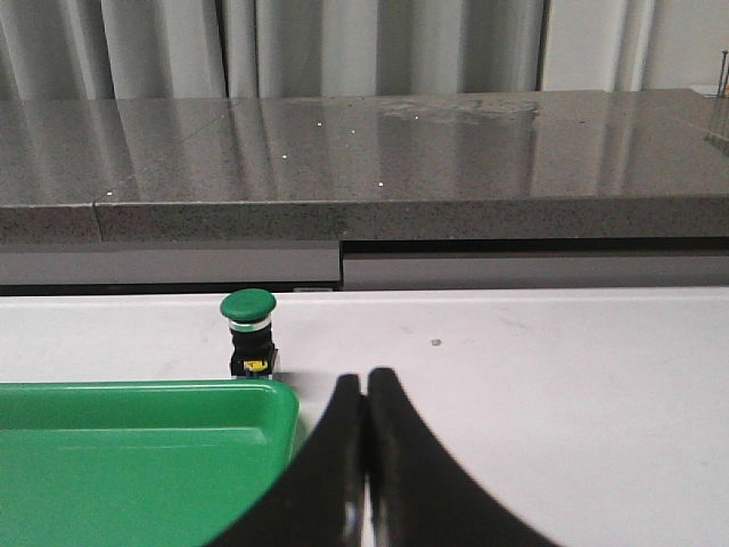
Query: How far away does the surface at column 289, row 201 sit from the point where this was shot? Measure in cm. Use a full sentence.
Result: From the lens, the surface at column 289, row 201 is about 51.9 cm away.
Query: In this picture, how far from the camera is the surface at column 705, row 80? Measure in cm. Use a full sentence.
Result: From where the picture was taken, the surface at column 705, row 80 is about 105.4 cm away.
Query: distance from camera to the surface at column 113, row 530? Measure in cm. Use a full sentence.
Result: In camera coordinates, the surface at column 113, row 530 has a depth of 31.4 cm.
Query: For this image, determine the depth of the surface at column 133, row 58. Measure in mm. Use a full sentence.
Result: The surface at column 133, row 58 lies at roughly 1107 mm from the camera.
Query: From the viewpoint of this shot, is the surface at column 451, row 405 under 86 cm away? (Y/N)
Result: Y
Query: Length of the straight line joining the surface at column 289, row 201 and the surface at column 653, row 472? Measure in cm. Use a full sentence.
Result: The direct distance between the surface at column 289, row 201 and the surface at column 653, row 472 works out to 35.2 cm.
